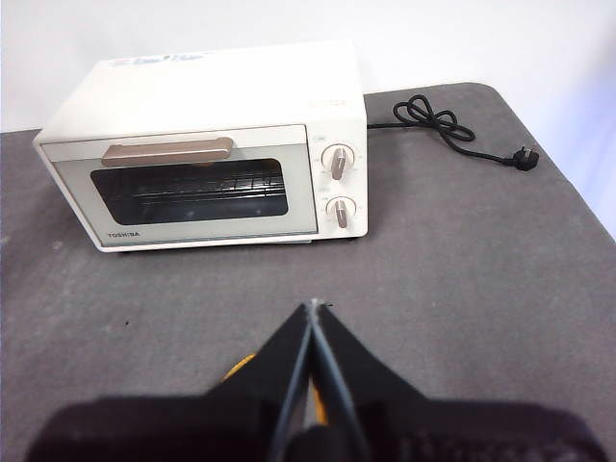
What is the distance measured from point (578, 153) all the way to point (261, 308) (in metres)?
0.89

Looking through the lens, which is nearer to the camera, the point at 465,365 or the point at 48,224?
the point at 465,365

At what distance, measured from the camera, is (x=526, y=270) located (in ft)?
1.77

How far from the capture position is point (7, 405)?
0.46 meters

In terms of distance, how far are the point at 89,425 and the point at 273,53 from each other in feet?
1.93

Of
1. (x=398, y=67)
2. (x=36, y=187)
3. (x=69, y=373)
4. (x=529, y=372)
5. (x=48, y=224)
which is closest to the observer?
(x=529, y=372)

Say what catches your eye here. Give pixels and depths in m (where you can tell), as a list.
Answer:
- bumpy yellow-orange fruit (235,368)
- counter (461,269): 0.549 m

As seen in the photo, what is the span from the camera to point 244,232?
56.7 cm

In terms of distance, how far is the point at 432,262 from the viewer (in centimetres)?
56.1

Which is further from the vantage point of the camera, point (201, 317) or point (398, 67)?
point (398, 67)

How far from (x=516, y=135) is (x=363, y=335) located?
0.48 metres

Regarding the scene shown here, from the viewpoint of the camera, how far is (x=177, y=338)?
1.665ft

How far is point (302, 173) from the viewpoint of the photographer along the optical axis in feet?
1.63

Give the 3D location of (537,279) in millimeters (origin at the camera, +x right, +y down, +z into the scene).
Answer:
(268, 61, 528)

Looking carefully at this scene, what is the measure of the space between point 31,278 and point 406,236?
1.699ft

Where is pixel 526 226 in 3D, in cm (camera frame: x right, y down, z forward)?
(28.7, -0.4, 59.4)

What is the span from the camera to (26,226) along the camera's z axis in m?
0.68

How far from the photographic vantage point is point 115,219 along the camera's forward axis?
0.55 m
